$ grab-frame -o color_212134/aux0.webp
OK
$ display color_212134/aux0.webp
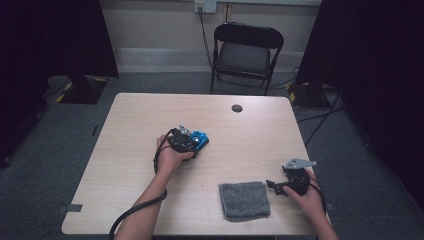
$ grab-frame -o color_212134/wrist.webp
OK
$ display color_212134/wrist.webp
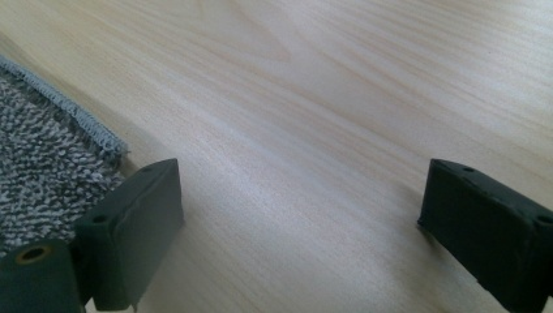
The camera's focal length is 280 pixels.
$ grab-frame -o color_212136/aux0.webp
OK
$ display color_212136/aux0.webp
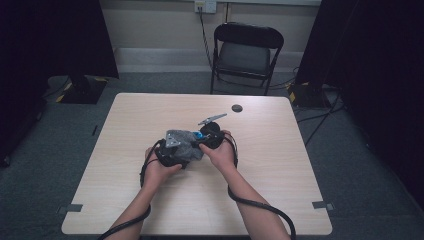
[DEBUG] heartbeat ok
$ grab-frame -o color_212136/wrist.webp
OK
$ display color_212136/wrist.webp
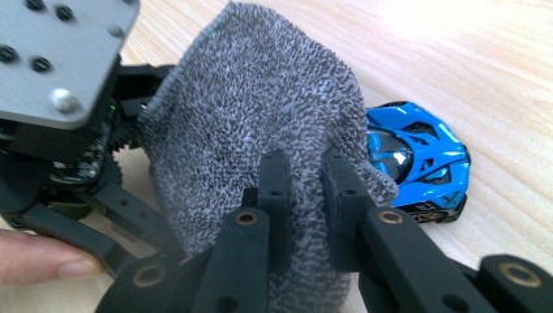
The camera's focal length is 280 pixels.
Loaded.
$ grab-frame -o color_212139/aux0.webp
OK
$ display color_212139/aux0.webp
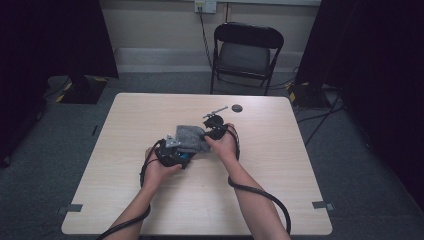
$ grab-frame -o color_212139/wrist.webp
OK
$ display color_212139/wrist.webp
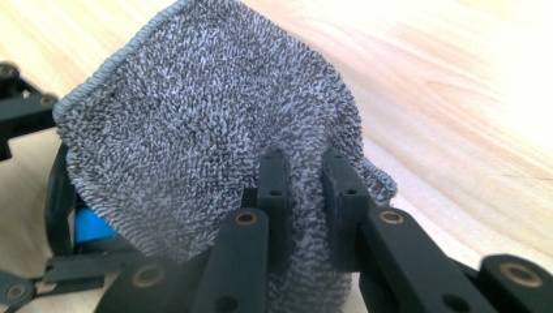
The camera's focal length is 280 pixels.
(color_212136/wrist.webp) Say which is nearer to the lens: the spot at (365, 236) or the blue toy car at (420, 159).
The spot at (365, 236)
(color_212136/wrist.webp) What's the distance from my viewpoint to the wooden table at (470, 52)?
197 mm
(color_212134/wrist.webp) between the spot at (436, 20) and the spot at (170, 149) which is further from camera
The spot at (436, 20)
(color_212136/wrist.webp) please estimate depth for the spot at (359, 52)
219 mm
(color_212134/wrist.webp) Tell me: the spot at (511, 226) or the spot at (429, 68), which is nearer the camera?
The spot at (511, 226)
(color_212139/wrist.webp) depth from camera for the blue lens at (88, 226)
131 mm
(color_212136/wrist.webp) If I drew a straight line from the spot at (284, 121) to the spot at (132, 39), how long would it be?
270 mm
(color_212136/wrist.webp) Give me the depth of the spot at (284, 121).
99 mm
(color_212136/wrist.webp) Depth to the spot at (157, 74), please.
160 mm
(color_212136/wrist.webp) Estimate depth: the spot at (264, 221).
66 mm
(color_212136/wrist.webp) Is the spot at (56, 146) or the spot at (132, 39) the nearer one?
The spot at (56, 146)
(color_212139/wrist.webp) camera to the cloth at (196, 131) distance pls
105 mm
